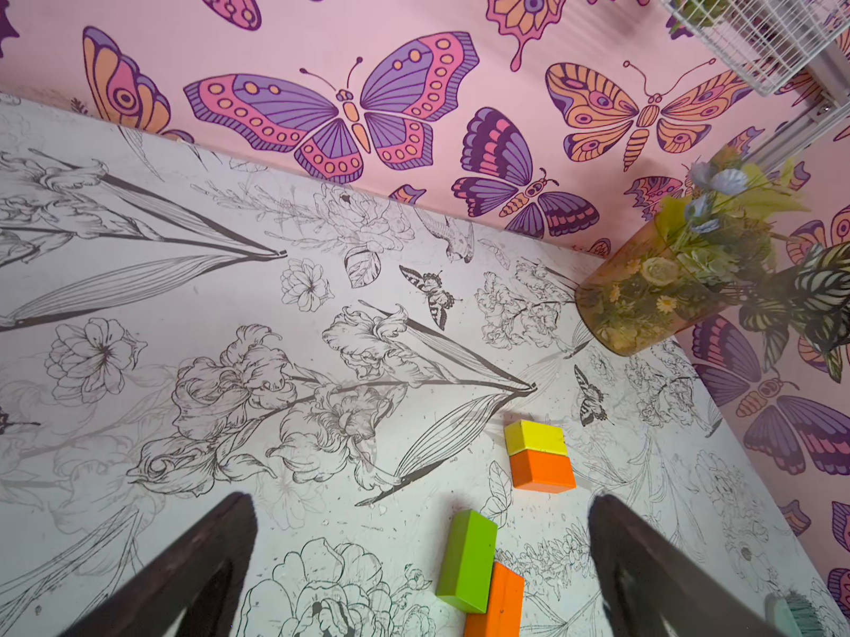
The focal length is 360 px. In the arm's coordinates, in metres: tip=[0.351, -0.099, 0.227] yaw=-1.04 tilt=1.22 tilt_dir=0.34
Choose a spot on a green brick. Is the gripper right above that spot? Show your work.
Green brick: pixel (468, 559)
Going straight down, the gripper lands at: (279, 587)
Error right in the image ≈ 0.134 m
Error up in the image ≈ 0.019 m
Image right, in the arm's axes = (cos(yaw), sin(yaw)) = (cos(-1.04), sin(-1.04)) = (0.506, -0.862)
Image up, in the arm's axes = (-sin(yaw), cos(yaw)) = (0.862, 0.506)
Move = error right × image right + error up × image up = 0.134 × (0.506, -0.862) + 0.019 × (0.862, 0.506) = (0.084, -0.106) m
Target = tip + move = (0.351, -0.099) + (0.084, -0.106) = (0.435, -0.205) m
Distance to move = √(0.084² + (-0.106)²) = 0.135 m
Lined up (within 0.02 m)? 0.135 ≥ 0.02, so no
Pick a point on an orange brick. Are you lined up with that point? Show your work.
Orange brick: pixel (542, 471)
Going straight down, the gripper lands at: (279, 587)
Error right in the image ≈ 0.228 m
Error up in the image ≈ 0.094 m
Image right, in the arm's axes = (cos(yaw), sin(yaw)) = (cos(-1.04), sin(-1.04)) = (0.506, -0.862)
Image up, in the arm's axes = (-sin(yaw), cos(yaw)) = (0.862, 0.506)
Move = error right × image right + error up × image up = 0.228 × (0.506, -0.862) + 0.094 × (0.862, 0.506) = (0.196, -0.149) m
Target = tip + move = (0.351, -0.099) + (0.196, -0.149) = (0.547, -0.248) m
Distance to move = √(0.196² + (-0.149)²) = 0.246 m
Lined up (within 0.02 m)? 0.246 ≥ 0.02, so no
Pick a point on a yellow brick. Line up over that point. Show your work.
Yellow brick: pixel (536, 437)
Going straight down, the gripper lands at: (279, 587)
Error right in the image ≈ 0.227 m
Error up in the image ≈ 0.126 m
Image right, in the arm's axes = (cos(yaw), sin(yaw)) = (cos(-1.04), sin(-1.04)) = (0.506, -0.862)
Image up, in the arm's axes = (-sin(yaw), cos(yaw)) = (0.862, 0.506)
Move = error right × image right + error up × image up = 0.227 × (0.506, -0.862) + 0.126 × (0.862, 0.506) = (0.223, -0.132) m
Target = tip + move = (0.351, -0.099) + (0.223, -0.132) = (0.574, -0.231) m
Distance to move = √(0.223² + (-0.132)²) = 0.259 m
Lined up already (within 0.02 m)? 0.259 ≥ 0.02, so no
